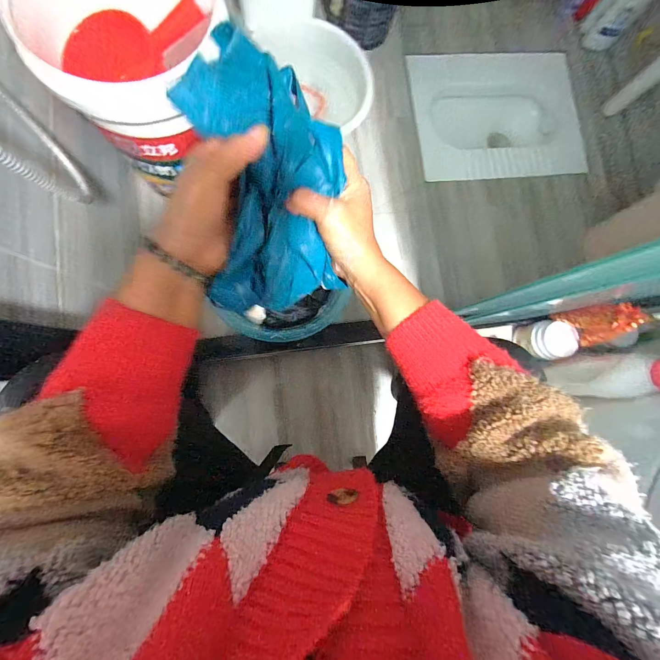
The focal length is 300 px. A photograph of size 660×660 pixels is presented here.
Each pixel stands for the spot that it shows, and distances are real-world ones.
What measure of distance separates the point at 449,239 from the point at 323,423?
25.16 inches

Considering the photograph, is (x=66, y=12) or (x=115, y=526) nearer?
(x=115, y=526)

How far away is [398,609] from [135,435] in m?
0.216

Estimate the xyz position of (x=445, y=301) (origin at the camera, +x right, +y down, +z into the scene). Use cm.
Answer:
(32.7, -8.0, 84.2)

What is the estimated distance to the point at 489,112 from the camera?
1045mm

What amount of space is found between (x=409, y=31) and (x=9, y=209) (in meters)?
1.139

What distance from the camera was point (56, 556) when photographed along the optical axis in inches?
6.77

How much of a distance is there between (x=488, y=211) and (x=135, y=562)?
106.9 centimetres

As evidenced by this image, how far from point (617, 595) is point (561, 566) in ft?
0.069

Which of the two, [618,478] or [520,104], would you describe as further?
[520,104]

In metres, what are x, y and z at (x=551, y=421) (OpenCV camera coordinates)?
(0.167, 0.069, 0.224)

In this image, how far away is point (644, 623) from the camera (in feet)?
0.425

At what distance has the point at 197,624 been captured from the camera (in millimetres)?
154

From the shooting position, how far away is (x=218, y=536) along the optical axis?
0.610 feet

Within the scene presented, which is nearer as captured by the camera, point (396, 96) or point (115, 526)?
point (115, 526)

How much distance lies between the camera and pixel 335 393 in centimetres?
79.6

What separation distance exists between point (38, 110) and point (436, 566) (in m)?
0.795

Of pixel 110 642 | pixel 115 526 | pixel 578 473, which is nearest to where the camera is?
pixel 110 642

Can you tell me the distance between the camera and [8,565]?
0.521 ft

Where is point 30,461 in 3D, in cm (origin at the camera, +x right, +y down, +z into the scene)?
(-19.5, 8.6, 19.3)

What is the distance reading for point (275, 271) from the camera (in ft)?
0.945

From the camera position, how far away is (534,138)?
102.9 cm

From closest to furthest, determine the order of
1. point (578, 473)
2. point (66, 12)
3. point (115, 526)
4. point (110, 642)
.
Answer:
point (110, 642) < point (578, 473) < point (115, 526) < point (66, 12)
